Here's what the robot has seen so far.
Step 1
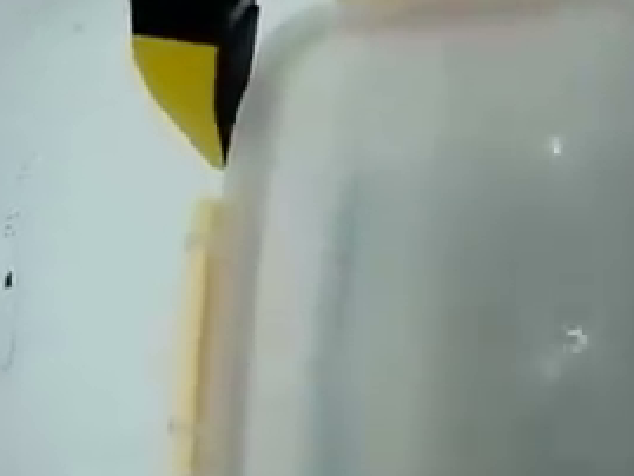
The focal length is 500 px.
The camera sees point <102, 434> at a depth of 0.218 m.
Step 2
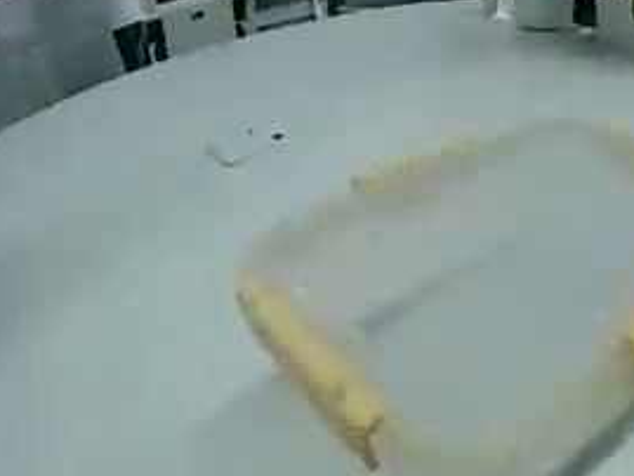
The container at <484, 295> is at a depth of 0.228 m.
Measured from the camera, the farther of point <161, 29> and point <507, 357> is point <161, 29>.
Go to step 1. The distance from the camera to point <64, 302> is 0.258 m.
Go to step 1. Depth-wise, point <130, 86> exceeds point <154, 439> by 0.089 m.
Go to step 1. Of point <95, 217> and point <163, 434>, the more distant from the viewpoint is point <95, 217>.
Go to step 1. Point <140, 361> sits 0.216 m from the camera.
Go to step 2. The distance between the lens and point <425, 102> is 0.474 m.
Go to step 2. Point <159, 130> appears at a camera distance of 0.531 m.
